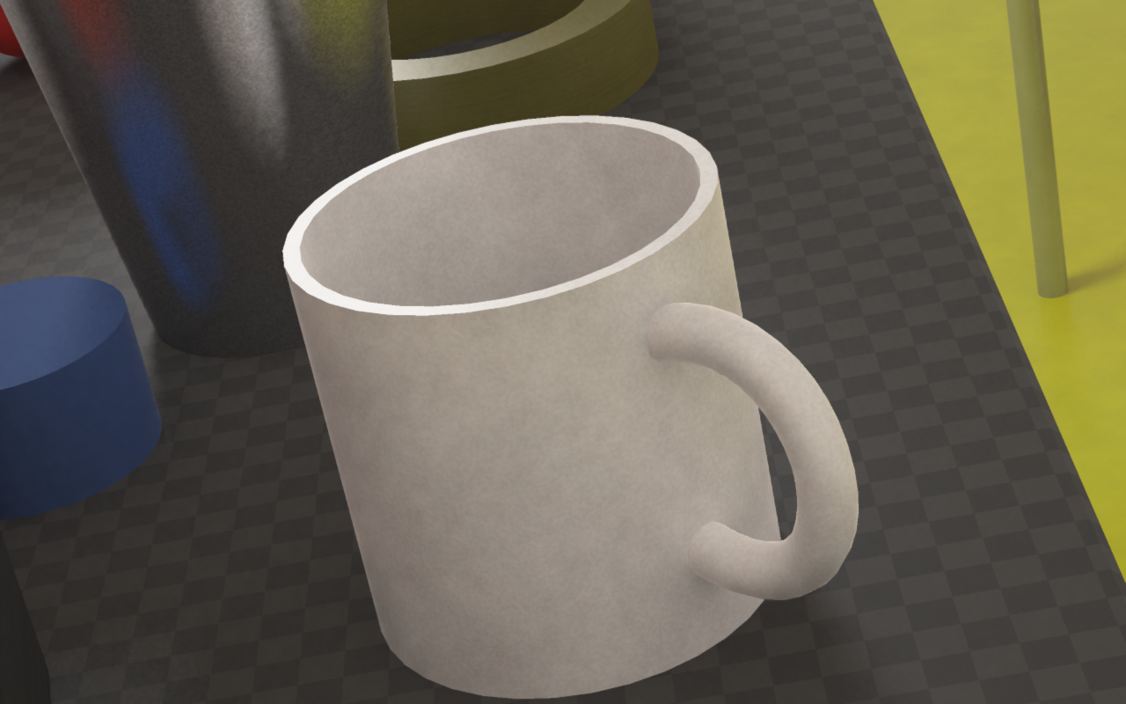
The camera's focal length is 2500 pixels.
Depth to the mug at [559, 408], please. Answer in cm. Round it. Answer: 41
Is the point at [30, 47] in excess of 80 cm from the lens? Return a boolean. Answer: False
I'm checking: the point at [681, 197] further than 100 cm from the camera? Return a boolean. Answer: False
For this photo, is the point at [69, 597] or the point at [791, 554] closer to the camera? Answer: point at [791, 554]
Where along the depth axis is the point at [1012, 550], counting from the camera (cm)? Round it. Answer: 45
